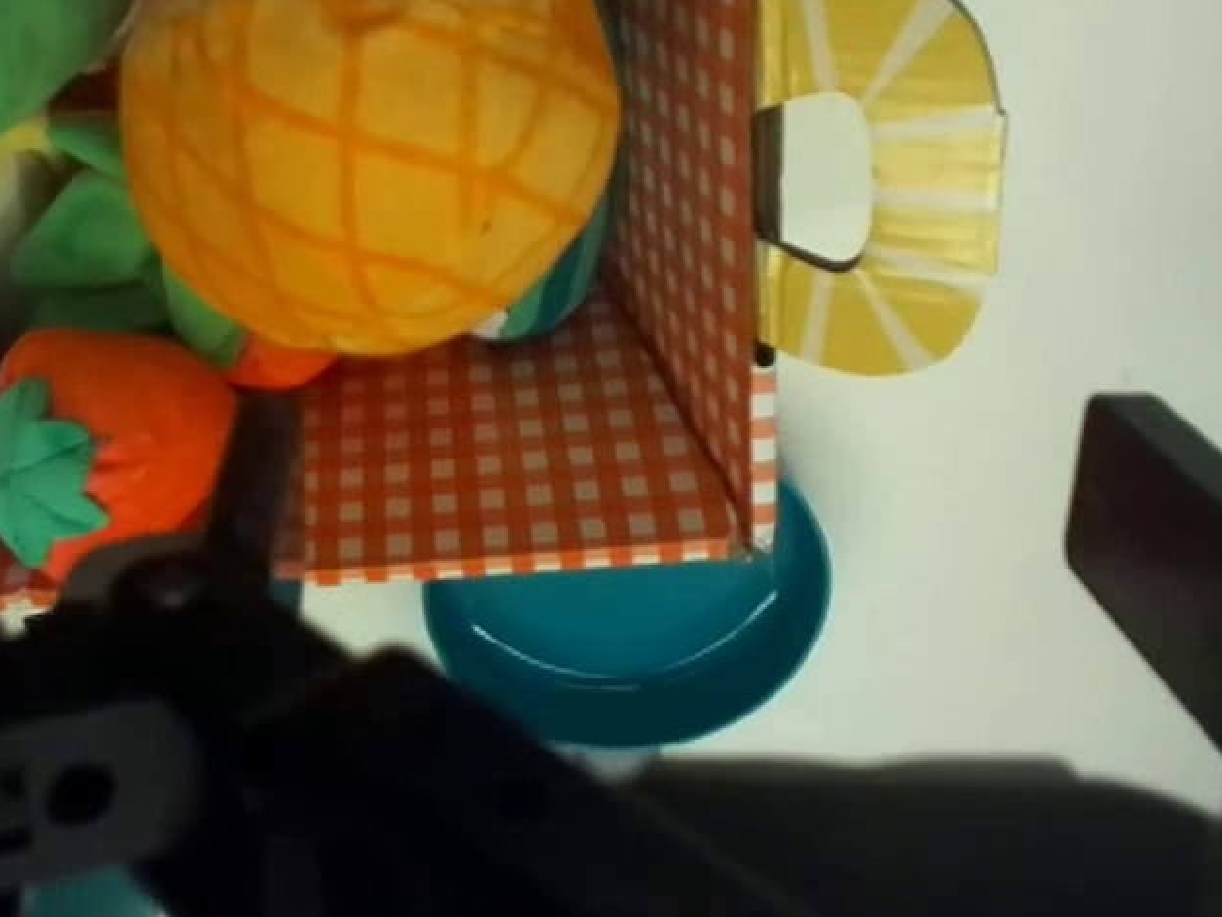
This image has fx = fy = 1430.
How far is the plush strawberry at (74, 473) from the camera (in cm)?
29.7
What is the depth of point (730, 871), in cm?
7.7
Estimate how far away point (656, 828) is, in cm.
8.0
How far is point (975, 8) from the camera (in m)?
0.356
